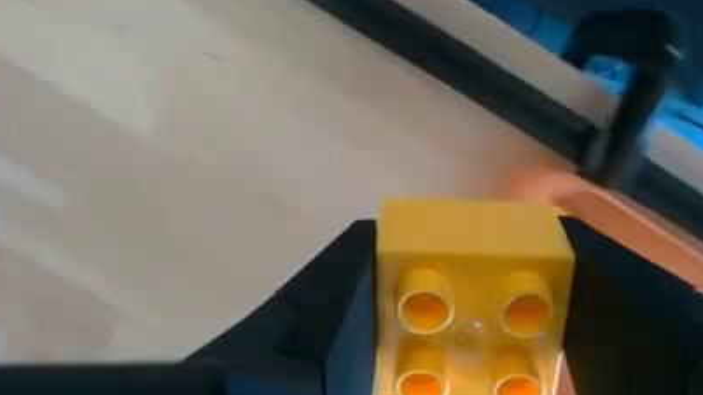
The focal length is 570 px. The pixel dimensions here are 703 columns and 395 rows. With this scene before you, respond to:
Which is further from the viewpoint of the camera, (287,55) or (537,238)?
(287,55)

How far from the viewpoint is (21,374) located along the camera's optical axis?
0.04 m

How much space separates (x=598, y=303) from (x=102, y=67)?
26.9 cm

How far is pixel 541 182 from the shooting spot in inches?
11.15

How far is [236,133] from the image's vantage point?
288 mm

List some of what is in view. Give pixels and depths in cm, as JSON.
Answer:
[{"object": "small yellow four-studded block", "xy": [476, 310], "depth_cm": 9.2}]

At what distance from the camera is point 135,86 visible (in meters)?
0.28

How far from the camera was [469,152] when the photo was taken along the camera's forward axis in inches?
11.24

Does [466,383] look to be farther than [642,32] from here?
No

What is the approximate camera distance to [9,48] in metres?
0.28

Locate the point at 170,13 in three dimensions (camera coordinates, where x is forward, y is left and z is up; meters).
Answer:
(0.271, 0.085, 0.087)

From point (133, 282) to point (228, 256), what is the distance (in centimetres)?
5.3

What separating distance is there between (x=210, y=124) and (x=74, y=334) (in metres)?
0.14

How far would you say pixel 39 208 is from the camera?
304mm

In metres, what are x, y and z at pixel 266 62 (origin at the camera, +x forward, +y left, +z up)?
(0.276, 0.040, 0.066)

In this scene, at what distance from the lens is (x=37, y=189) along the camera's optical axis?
0.30 meters

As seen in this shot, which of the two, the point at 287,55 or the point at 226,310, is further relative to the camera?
the point at 226,310

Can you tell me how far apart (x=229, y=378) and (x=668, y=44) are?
274 mm
